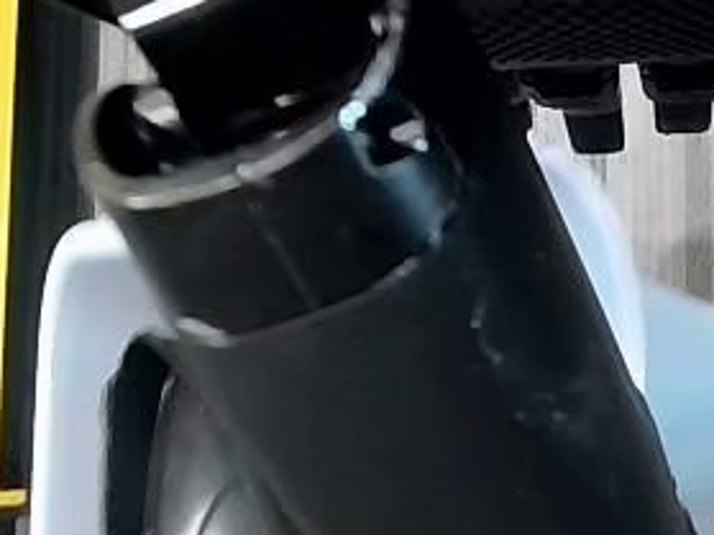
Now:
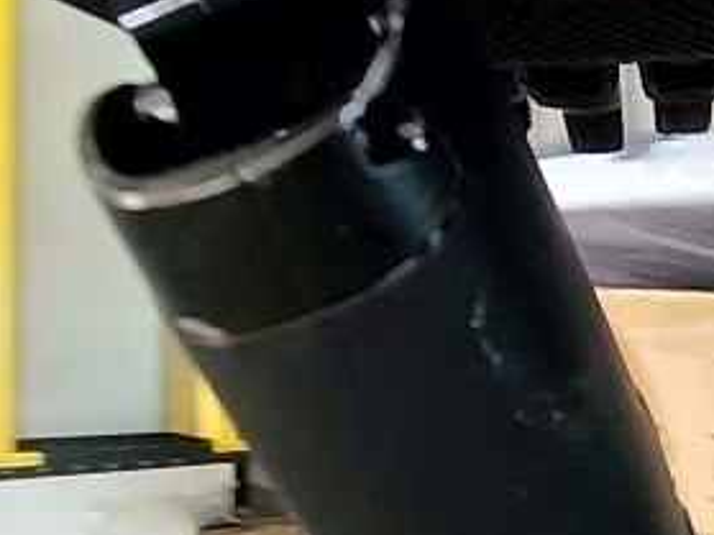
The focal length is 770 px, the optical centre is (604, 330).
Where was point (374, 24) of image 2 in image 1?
on the gripper
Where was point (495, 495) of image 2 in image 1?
on the gripper
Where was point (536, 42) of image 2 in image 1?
on the gripper
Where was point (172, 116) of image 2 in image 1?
on the gripper
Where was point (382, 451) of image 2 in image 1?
on the gripper
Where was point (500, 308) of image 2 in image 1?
on the gripper
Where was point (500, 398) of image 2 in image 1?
on the gripper
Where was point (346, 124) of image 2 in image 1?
on the gripper
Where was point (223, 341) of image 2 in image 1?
on the gripper
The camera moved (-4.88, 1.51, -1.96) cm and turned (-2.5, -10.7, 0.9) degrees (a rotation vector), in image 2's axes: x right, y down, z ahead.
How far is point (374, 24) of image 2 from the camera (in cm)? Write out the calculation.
Same point in image 1: it moves with the camera, so can't triangulate
Depth by eye ≈ 5.8 cm
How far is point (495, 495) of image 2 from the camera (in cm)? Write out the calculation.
Same point in image 1: it moves with the camera, so can't triangulate
Depth by eye ≈ 7.5 cm
